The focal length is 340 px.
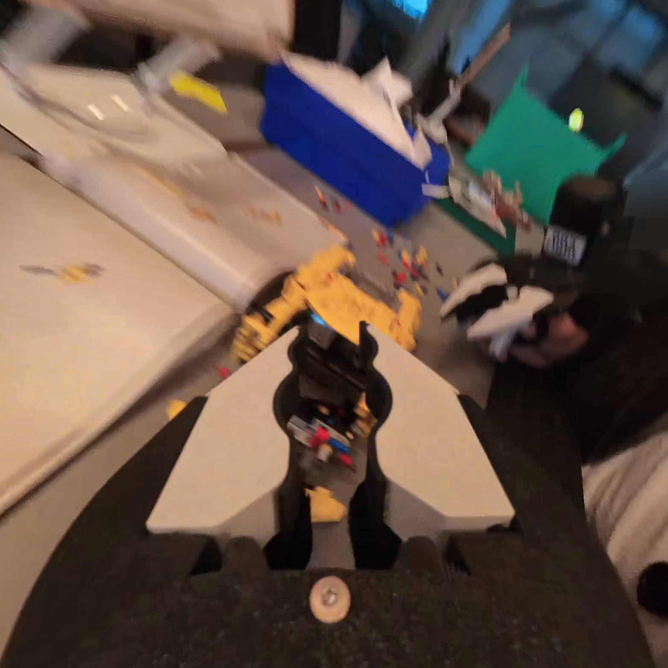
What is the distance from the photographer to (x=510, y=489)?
0.220ft

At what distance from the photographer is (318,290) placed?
24.9 centimetres

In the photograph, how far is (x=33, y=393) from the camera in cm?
18.0

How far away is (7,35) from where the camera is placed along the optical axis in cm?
167.8

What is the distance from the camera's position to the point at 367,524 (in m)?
0.212

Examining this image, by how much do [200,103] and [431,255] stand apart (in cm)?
42.5

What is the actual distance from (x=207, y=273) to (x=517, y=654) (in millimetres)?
276

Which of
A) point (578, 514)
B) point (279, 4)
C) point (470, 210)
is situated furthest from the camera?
point (470, 210)

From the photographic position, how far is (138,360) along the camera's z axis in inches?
8.15

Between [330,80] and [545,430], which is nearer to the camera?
[545,430]

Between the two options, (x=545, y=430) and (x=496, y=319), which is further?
(x=545, y=430)

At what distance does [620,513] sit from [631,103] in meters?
6.606

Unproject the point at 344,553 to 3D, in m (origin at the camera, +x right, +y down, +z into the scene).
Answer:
(0.007, 0.133, 0.200)

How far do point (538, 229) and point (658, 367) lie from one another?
1.071 m

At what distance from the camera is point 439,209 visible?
0.791m

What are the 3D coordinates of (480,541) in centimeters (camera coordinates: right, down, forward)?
(2.6, 3.7, 5.8)

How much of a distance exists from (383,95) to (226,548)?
76.3cm

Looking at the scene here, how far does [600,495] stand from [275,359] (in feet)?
1.192

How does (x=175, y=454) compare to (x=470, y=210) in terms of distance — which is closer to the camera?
(x=175, y=454)

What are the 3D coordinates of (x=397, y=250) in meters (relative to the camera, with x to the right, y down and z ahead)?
(0.098, -0.126, 0.534)

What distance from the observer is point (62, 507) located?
0.157m

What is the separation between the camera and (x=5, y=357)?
0.606ft

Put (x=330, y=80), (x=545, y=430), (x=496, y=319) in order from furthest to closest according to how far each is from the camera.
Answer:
1. (x=330, y=80)
2. (x=545, y=430)
3. (x=496, y=319)
